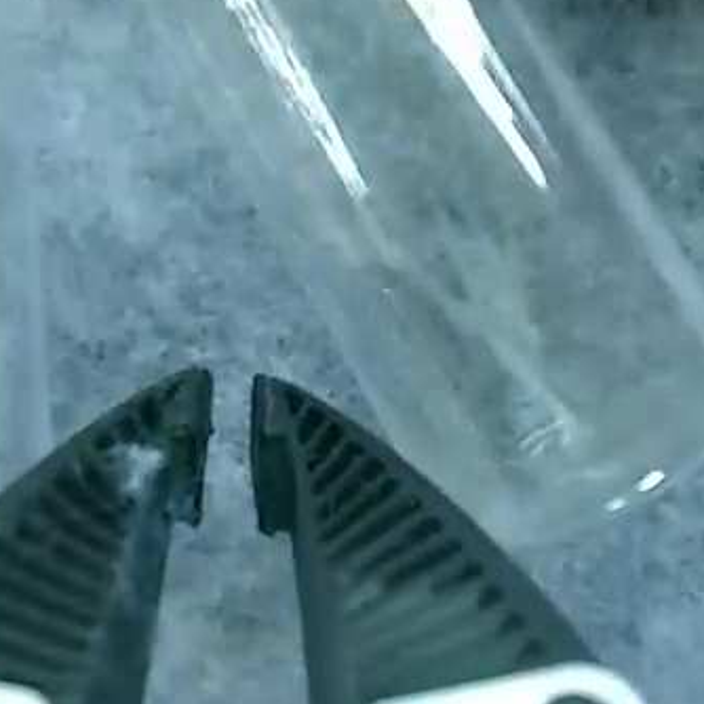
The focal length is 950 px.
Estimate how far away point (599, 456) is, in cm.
13.8
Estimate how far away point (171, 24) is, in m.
0.139
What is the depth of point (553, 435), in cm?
13.8
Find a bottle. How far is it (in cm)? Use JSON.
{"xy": [540, 353], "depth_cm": 13.9}
